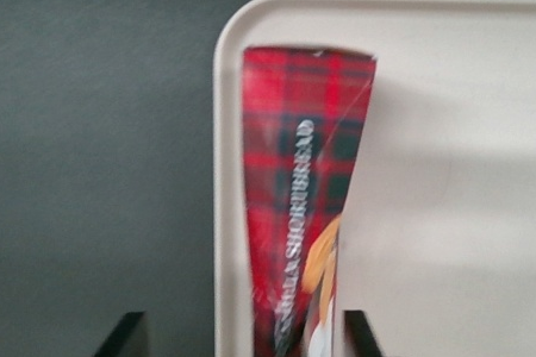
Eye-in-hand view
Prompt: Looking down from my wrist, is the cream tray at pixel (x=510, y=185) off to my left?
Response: No.

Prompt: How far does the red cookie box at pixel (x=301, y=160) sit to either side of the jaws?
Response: 2.0 centimeters right.

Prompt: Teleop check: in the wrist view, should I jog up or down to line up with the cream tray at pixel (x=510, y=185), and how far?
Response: Around 3.5 centimeters up, I think.

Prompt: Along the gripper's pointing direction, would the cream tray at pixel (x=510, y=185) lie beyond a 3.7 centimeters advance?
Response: Yes.

